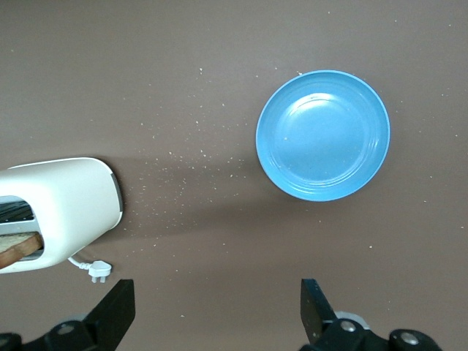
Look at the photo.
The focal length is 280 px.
### Width across the blue plate at x=324, y=126, please. A rough figure will do.
about 198 mm

### What's the depth to the blue plate at x=324, y=126? A rough figure will do.
about 441 mm

